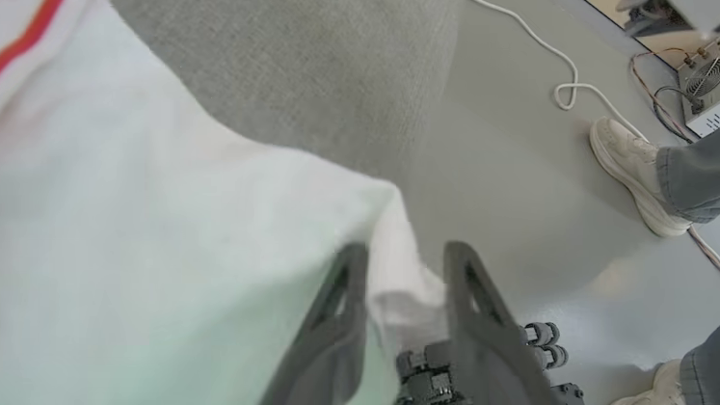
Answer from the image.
Checking: how far is the spot at [333, 50] from the spot at [226, 106]? (in centimeters) Just the number.
Answer:
7
Checking: how far is the spot at [387, 46] from the spot at [317, 115]? (in centimeters) Just the number.
Answer:
7
Checking: how far is the spot at [371, 153] from the spot at [386, 93]? (in centimeters) Just the number.
Answer:
4
For this image, is the camera closer to the spot at [317, 115] or not, when compared with the spot at [387, 46]?
Answer:
yes
So how far away from us is the spot at [333, 50] in this picture? (in centimeters) Just the number.
Answer:
21
Which one is more distant from the lens: the spot at [226, 106] or the spot at [371, 153]?
Answer:
spot at [371, 153]
